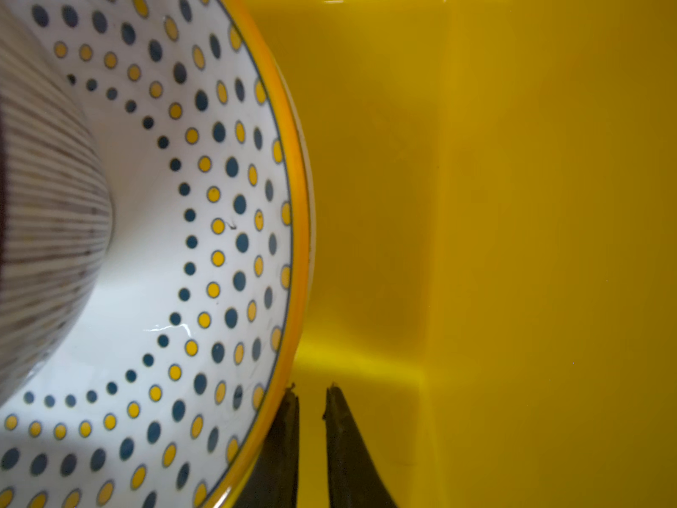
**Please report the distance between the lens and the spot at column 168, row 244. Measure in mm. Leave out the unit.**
118

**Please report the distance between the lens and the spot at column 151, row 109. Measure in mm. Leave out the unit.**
110

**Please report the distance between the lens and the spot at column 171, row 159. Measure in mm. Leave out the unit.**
114

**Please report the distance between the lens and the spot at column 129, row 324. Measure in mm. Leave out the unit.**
119

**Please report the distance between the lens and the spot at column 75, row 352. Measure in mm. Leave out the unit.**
114

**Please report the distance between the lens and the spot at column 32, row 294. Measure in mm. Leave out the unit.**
64

